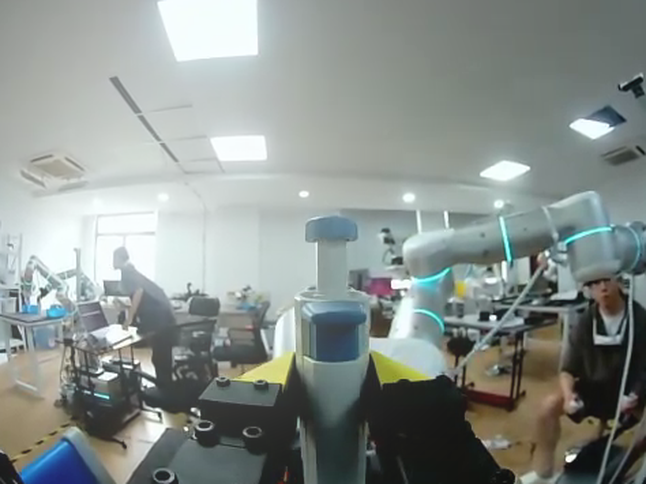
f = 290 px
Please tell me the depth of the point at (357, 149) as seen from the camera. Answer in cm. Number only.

331

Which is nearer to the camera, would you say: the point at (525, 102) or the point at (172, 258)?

point at (525, 102)

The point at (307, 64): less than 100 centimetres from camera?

No

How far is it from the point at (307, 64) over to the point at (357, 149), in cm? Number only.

159

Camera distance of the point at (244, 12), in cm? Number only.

121

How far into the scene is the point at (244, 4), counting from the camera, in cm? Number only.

115

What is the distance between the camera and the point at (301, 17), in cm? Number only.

135

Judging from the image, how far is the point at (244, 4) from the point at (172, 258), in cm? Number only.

471

